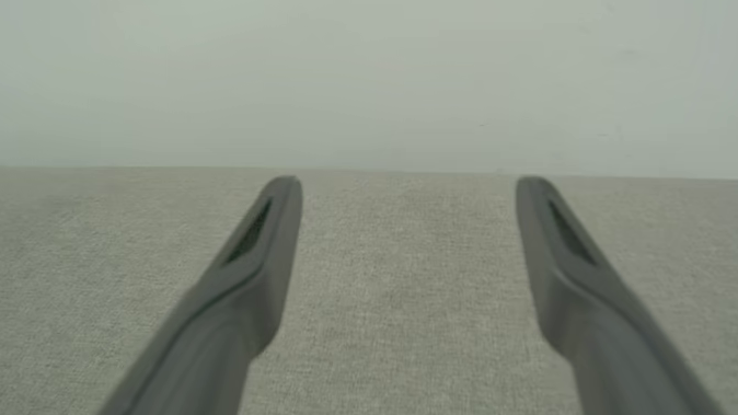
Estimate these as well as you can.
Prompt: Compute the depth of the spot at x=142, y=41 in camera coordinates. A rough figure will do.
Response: Around 0.70 metres.

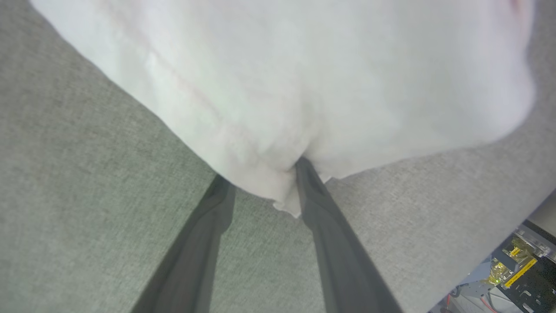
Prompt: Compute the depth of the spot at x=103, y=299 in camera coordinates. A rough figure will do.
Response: Around 0.11 metres.

